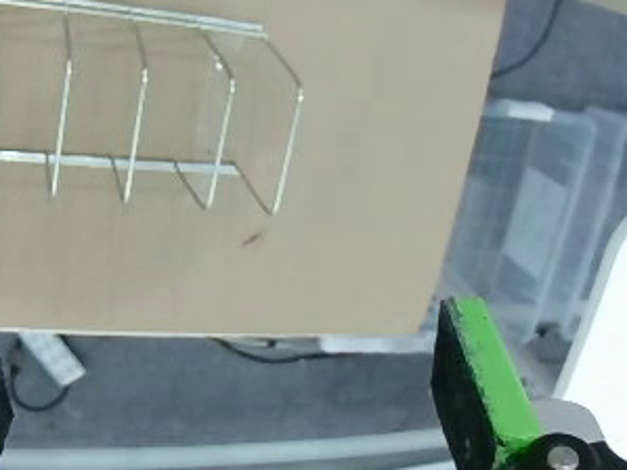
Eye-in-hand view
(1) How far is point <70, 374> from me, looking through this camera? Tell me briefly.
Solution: Looks like 1488 mm.
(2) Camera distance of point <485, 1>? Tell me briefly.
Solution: It's roughly 461 mm from the lens.
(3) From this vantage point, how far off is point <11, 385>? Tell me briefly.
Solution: 1473 mm or so.
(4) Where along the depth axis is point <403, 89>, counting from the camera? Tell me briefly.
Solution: Its depth is about 469 mm.
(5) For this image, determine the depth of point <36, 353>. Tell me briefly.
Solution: I'd estimate 1446 mm.
